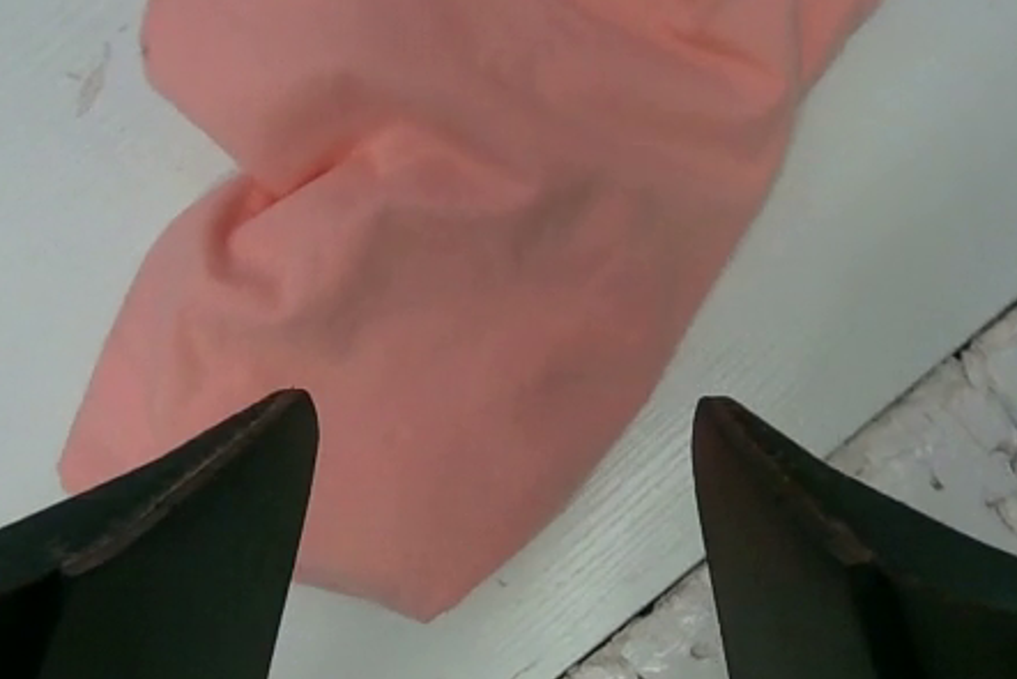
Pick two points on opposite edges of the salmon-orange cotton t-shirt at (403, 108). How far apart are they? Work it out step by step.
Actual span: about 22.1 cm
Endpoints: (146, 26), (751, 220)
Span in the image = sqrt((751 - 146)^2 + (220 - 26)^2) = 635 px
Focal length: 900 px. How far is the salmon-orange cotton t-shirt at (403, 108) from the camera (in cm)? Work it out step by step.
Distance from the camera = focal length * actual span / span in the image = 900 * 22.1 / 635 = 31.3 cm
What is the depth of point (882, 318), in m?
0.328
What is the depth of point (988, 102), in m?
0.322
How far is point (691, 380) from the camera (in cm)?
33.3
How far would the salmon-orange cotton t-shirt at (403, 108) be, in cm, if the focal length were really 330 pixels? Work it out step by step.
Distance from the camera = focal length * actual span / span in the image = 330 * 22.1 / 635 = 11.5 cm
